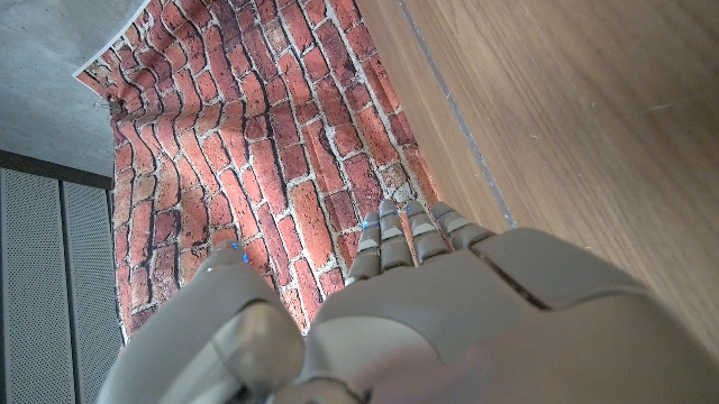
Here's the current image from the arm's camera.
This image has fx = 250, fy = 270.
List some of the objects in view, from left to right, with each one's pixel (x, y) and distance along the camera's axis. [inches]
gray perforated panel: [98, 334], 42.2 in
red brick-patterned sheet: [271, 127], 25.3 in

